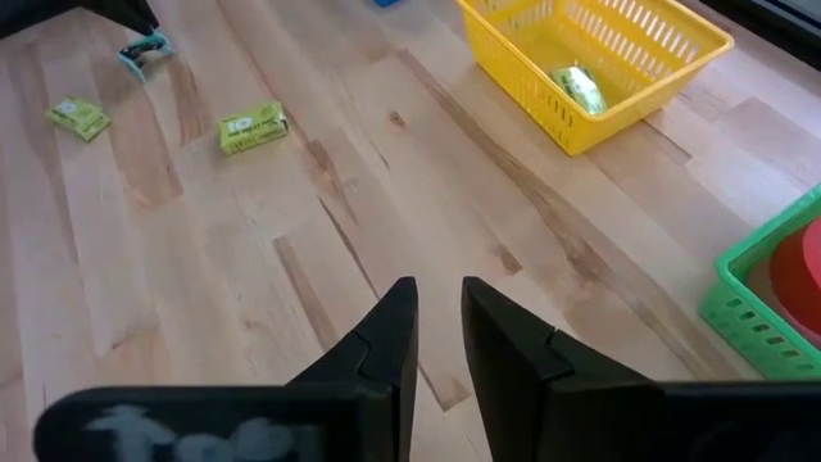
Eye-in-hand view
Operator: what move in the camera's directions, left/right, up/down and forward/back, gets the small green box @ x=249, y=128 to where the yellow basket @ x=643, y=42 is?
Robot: 29.7 centimetres right, 5.7 centimetres up and 2.5 centimetres back.
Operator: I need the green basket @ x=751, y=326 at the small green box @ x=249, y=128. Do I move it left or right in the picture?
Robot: Left.
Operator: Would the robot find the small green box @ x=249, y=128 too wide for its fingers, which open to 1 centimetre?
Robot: Yes.
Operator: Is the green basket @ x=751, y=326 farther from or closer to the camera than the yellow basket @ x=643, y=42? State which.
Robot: Closer.
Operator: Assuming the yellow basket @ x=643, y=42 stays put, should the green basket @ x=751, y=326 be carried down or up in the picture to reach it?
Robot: Up.
